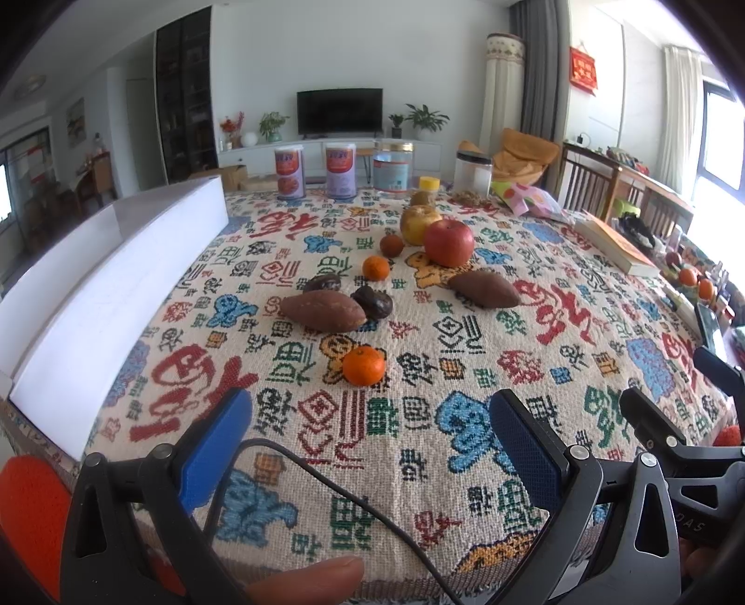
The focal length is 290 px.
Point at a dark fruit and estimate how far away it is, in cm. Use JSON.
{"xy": [376, 303], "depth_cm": 27.2}
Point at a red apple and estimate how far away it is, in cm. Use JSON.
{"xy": [448, 240], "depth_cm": 34.2}
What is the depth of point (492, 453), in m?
0.177
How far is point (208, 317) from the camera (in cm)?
29.0
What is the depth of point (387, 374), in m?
0.237
